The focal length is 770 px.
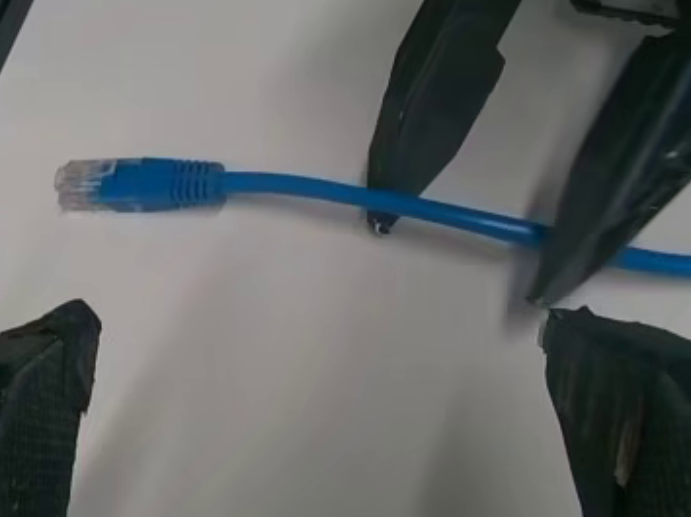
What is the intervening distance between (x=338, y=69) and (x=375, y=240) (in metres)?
0.055

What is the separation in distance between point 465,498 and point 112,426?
0.073 m

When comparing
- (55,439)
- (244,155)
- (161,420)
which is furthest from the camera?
(244,155)

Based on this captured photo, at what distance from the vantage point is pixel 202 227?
0.602 feet

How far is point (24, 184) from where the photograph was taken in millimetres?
194

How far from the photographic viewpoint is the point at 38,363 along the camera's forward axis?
7.9cm

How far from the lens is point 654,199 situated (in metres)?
0.144

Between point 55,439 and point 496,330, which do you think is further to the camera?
point 496,330

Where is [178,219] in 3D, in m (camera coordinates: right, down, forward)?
(-0.041, -0.010, 0.185)

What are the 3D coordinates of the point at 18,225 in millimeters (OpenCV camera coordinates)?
(-83, -8, 187)

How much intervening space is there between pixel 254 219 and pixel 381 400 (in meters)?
0.054

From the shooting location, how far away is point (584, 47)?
0.208 meters

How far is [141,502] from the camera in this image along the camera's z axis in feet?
0.493

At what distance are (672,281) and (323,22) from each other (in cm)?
11.4

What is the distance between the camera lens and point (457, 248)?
179 millimetres

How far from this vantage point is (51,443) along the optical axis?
0.271 feet

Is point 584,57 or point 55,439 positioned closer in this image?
point 55,439
